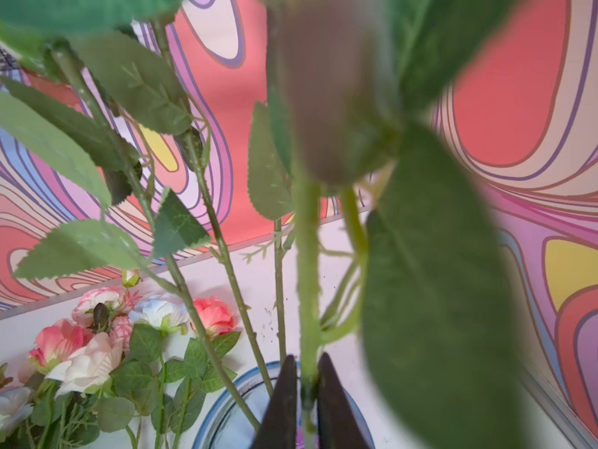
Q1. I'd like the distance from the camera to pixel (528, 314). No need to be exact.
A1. 366 mm.

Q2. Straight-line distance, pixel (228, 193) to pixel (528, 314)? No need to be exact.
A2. 532 mm.

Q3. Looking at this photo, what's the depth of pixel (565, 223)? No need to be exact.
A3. 291 mm.

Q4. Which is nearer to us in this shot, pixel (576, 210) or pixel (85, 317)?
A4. Pixel (576, 210).

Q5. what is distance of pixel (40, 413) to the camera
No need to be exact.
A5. 307 mm.

